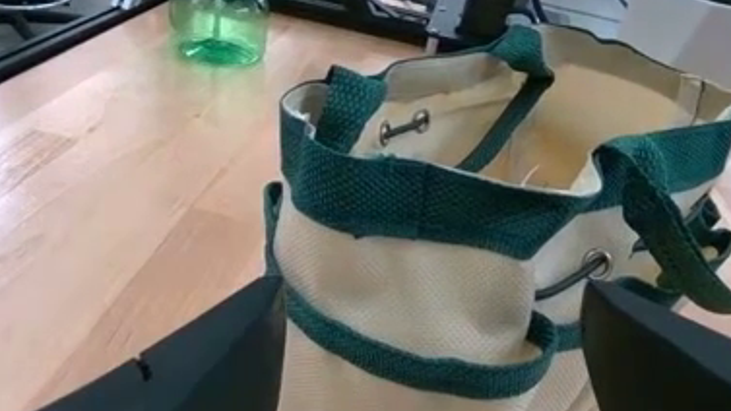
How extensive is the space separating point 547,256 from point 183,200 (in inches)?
10.35

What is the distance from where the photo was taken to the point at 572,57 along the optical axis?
29.2 cm

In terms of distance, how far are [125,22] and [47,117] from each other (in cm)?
21.9

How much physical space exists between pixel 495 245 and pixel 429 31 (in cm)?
57.2

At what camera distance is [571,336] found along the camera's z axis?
18.0cm

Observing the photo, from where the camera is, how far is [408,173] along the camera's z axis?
0.146m

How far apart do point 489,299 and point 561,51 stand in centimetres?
17.7

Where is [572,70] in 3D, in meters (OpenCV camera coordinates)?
(0.098, -0.064, 0.294)

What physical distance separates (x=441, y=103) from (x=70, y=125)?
0.285 metres

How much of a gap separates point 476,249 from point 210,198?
25.7 centimetres

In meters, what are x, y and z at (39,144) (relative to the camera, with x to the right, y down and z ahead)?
(-0.205, -0.039, 0.400)

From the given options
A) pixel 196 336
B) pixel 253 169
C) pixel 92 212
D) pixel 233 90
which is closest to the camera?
pixel 196 336

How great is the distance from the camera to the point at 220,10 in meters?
0.544

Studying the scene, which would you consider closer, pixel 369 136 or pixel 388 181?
pixel 388 181

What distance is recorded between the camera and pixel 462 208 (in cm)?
14.8

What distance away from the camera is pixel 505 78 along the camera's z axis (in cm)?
26.8

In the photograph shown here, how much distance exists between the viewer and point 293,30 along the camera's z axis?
0.688 meters

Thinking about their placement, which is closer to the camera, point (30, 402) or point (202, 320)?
point (202, 320)

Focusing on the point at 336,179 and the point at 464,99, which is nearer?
the point at 336,179

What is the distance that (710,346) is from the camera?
0.253 ft

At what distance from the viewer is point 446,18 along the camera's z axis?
737mm

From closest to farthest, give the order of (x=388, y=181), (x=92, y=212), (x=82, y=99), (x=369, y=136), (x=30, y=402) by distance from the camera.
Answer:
1. (x=388, y=181)
2. (x=369, y=136)
3. (x=30, y=402)
4. (x=92, y=212)
5. (x=82, y=99)

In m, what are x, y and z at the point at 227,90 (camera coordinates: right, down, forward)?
(-0.113, -0.095, 0.520)
